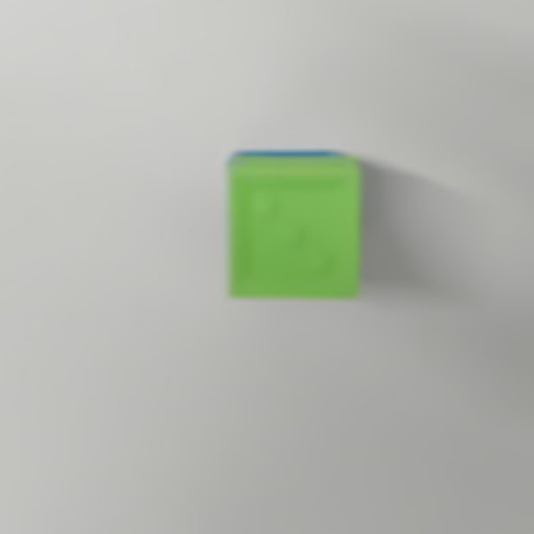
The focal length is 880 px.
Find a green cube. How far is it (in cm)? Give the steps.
Pixel: (293, 202)
Edges: (230, 224), (359, 224)
Span in pixels = 359 - 230 = 129 px
Actual span ~ 5.2 cm
Depth = focal length * actual span / span in pixels = 880 * 5.2 / 129 = 35.5 cm
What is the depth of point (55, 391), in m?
0.489
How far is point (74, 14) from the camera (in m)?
0.435
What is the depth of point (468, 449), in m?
0.497
